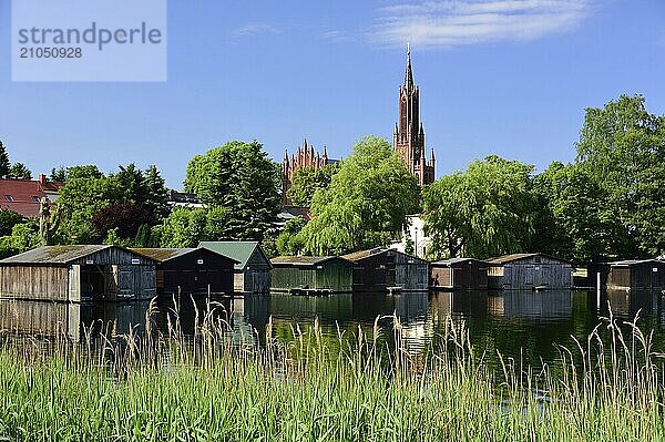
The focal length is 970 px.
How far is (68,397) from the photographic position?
11984 millimetres

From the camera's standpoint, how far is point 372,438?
10.3 m

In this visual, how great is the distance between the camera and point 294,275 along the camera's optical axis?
5462 centimetres

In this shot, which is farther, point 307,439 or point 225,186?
point 225,186

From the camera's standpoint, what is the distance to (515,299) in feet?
161

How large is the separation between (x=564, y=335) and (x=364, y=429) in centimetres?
1930

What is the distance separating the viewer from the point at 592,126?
66.2 meters

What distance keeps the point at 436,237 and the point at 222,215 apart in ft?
45.1

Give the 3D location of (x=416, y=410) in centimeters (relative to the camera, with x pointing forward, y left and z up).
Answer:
(1118, -96, -218)

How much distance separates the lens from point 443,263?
2295 inches

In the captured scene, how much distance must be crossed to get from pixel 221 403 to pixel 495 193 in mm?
50354

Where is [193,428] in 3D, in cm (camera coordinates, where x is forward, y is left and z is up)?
(1016, 145, -216)

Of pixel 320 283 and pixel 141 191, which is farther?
pixel 141 191

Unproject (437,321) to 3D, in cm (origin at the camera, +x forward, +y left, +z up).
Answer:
(3347, -360, -347)

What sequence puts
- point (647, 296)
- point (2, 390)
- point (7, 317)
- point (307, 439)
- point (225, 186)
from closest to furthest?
point (307, 439) < point (2, 390) < point (7, 317) < point (647, 296) < point (225, 186)

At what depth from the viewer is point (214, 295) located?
4784cm

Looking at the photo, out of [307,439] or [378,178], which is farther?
[378,178]

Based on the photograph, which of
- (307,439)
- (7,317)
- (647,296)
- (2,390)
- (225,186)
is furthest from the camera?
(225,186)

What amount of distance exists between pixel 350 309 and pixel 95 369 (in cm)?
2511

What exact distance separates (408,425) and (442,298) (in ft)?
130

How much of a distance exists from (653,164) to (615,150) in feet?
8.55

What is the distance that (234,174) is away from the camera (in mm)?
66688

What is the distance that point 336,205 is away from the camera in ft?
193
